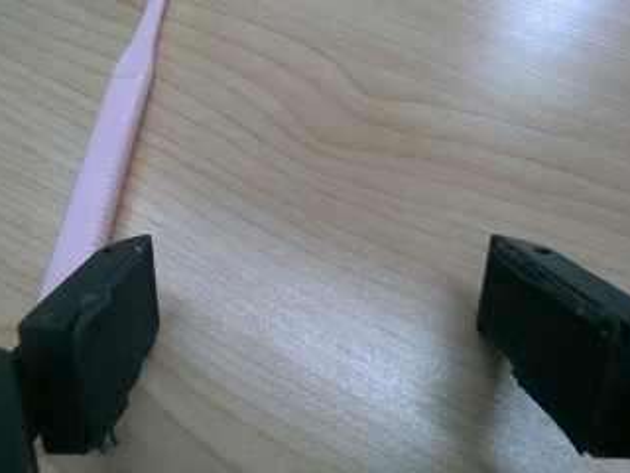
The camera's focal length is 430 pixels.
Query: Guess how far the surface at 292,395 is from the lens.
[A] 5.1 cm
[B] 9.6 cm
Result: B
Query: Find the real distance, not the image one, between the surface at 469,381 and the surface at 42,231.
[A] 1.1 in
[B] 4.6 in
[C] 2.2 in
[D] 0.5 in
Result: B
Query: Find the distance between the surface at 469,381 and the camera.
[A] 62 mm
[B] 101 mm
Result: B
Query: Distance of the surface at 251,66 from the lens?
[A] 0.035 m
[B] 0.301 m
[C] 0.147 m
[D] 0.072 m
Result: C
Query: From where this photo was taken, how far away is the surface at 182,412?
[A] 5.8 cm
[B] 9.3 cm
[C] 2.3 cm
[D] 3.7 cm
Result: B
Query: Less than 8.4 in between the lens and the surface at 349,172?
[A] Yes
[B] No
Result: A
